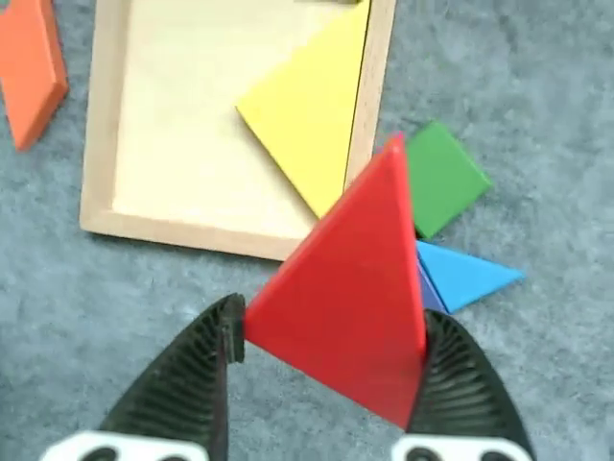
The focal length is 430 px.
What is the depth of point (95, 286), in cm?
19.7
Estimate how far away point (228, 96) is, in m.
0.184
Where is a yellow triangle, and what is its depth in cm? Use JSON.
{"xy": [305, 107], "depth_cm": 17.5}
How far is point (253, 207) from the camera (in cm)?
18.7
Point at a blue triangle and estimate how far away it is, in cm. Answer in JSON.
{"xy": [462, 275], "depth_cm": 17.5}
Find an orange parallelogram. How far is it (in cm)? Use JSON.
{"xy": [31, 67], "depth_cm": 18.3}
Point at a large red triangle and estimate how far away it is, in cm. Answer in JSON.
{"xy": [347, 279], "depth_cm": 10.2}
